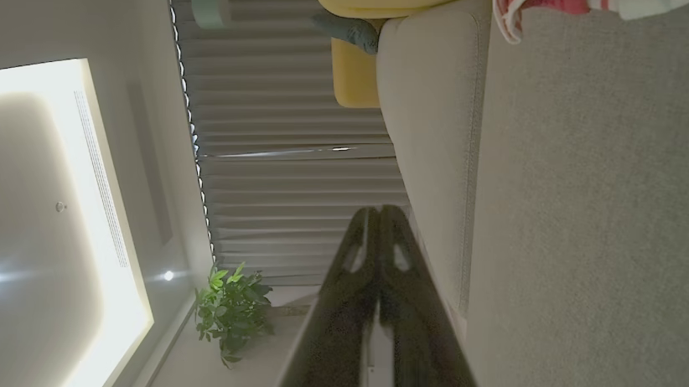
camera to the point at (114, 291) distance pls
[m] 3.49
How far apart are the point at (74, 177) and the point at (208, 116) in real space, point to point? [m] 1.24
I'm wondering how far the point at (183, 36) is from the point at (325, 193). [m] 1.89
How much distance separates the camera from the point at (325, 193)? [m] 4.14
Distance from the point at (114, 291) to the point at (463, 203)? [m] 3.58
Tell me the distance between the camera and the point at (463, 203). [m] 0.66
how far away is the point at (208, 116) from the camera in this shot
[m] 3.92
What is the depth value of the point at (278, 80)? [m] 3.76
